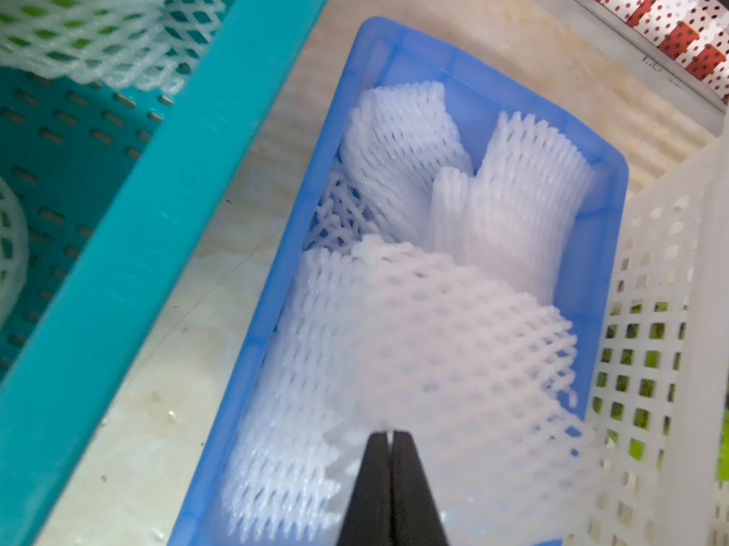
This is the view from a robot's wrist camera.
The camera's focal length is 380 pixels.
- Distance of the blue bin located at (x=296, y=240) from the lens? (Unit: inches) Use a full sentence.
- Along the camera's viewing axis, the blue bin located at (x=296, y=240) is 5.1 inches out.
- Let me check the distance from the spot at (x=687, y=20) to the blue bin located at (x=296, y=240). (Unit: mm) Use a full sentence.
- The distance from the spot at (x=687, y=20) to the blue bin located at (x=296, y=240) is 351 millimetres.
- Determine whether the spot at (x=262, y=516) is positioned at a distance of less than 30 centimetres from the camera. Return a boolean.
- True
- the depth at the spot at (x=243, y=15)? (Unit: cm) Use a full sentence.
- The estimated depth of the spot at (x=243, y=15) from the camera is 8.2 centimetres.
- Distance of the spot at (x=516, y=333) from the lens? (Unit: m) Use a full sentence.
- Looking through the camera, the spot at (x=516, y=333) is about 0.130 metres away.
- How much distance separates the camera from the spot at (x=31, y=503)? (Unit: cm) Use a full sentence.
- In camera coordinates, the spot at (x=31, y=503) has a depth of 6.9 centimetres.
